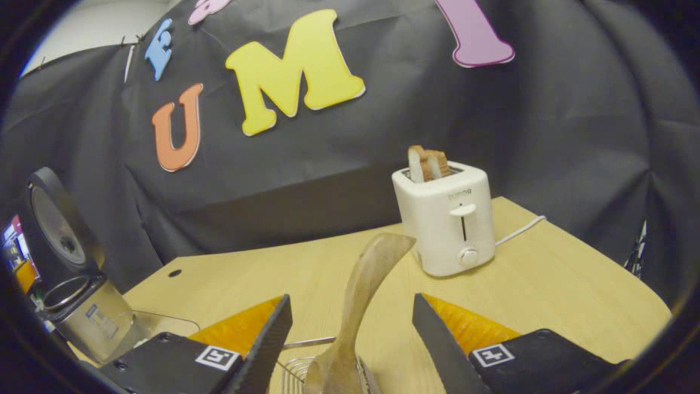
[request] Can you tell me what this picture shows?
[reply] A gripper's view of a light wooden table with a kitchen appliance and a wooden utensil on it, in front of a black curtain decorated with colourful letters.
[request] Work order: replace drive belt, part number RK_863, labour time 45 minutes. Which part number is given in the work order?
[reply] The part number given is RK_863.
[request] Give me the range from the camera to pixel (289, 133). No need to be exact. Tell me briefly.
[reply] It's 0.57 metres away.
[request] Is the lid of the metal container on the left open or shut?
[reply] Open
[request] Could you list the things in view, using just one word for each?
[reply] Toaster, bread, table, letters, curtain, gripper, utensil, container, cord
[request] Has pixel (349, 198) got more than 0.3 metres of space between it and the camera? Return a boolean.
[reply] True
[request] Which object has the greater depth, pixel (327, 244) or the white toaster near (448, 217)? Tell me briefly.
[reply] Farther: pixel (327, 244)
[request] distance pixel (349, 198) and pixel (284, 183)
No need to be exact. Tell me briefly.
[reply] Straight line: 0.17 metres.
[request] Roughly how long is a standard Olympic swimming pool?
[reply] An Olympic swimming pool is 50 metres long.
